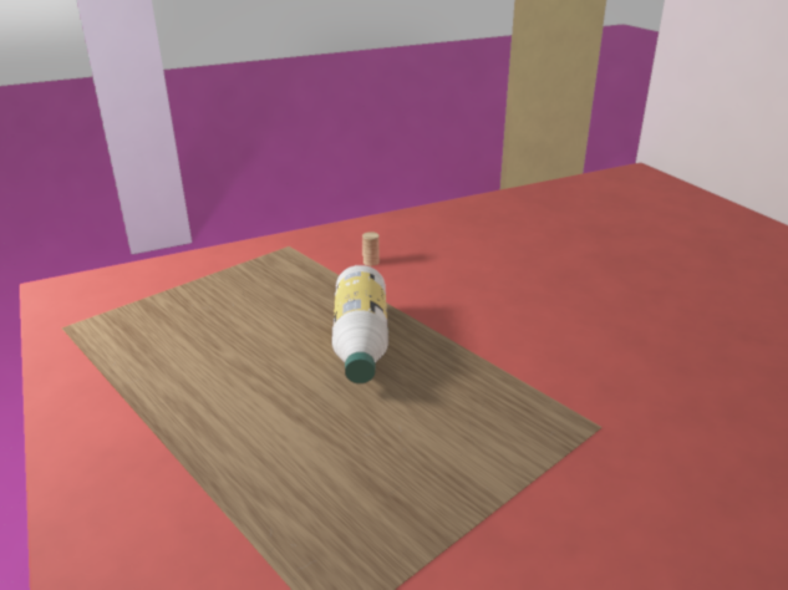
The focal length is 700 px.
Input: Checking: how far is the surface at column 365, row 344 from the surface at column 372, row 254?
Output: 252 mm
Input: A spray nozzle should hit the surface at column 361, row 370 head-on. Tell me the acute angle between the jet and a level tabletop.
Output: 0°
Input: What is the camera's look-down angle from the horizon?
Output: 30°
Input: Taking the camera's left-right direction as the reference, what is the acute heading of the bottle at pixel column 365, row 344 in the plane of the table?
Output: 88°
